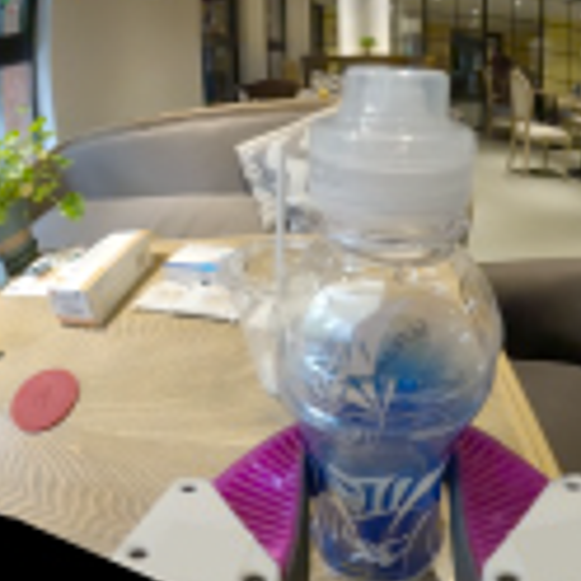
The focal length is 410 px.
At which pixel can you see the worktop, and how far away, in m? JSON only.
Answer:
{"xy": [114, 400], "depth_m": 0.346}

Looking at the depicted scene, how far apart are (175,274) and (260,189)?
908mm

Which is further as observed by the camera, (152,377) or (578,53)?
(578,53)

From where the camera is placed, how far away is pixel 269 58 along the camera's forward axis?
478.2cm

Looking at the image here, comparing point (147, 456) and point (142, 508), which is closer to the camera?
point (142, 508)

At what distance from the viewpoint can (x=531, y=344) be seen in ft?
2.067

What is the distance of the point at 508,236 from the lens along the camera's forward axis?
220.8 centimetres

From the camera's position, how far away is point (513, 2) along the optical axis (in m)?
4.247

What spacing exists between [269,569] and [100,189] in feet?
6.065

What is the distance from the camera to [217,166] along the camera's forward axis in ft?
4.975

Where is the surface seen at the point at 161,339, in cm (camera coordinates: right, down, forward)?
(-14.1, 5.3, 42.4)

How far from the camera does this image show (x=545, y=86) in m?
4.729

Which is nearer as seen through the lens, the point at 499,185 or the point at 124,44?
the point at 124,44

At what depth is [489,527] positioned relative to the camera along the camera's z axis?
0.249 feet

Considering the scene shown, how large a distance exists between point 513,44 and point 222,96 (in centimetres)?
431.2

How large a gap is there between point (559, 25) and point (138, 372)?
6864 millimetres

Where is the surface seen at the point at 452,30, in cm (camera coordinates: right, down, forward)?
(217.9, -383.2, 477.2)

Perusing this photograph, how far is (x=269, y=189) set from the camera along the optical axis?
1336 mm
